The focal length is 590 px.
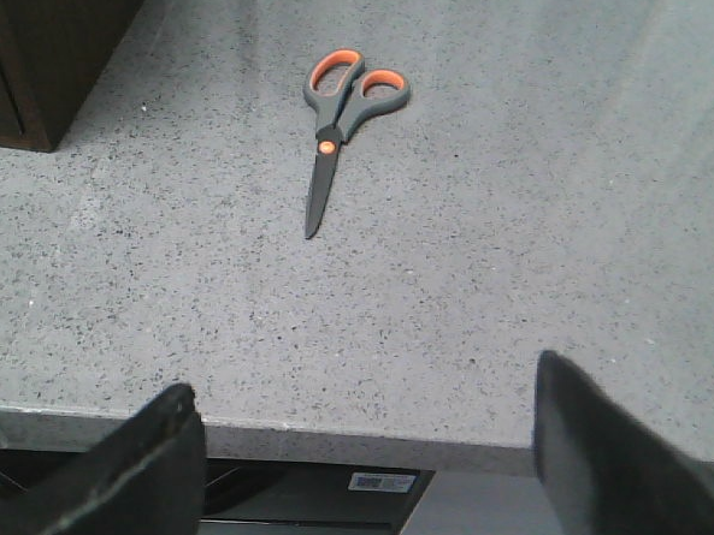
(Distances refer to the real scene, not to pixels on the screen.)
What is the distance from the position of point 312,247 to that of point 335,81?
17.6 centimetres

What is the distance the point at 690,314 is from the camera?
14.06 inches

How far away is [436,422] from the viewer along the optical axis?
292 mm

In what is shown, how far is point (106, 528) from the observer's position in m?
0.076

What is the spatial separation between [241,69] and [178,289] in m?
0.215

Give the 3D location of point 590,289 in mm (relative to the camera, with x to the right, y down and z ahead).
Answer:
(142, 13, 360)

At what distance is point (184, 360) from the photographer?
0.298m

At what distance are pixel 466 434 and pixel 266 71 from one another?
1.037 feet

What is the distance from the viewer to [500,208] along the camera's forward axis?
397 mm

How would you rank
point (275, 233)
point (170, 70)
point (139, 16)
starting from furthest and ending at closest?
1. point (139, 16)
2. point (170, 70)
3. point (275, 233)

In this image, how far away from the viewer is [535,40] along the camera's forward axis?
545 millimetres

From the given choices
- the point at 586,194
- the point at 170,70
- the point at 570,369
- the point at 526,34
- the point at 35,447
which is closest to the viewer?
the point at 570,369

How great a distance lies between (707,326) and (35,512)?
1.225 feet

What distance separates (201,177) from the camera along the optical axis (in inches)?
14.97

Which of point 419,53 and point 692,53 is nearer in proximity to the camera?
point 419,53

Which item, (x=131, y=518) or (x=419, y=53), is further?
(x=419, y=53)

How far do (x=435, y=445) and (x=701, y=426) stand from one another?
142 millimetres

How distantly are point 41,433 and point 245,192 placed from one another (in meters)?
0.174

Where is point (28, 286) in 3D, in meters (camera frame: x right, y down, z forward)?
(-0.171, 0.010, 0.313)

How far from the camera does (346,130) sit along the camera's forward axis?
0.418m

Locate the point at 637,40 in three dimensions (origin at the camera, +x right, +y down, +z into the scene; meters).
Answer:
(0.269, -0.218, 0.569)

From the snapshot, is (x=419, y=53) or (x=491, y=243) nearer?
(x=491, y=243)

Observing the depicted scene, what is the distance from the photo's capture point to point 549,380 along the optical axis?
10.8cm
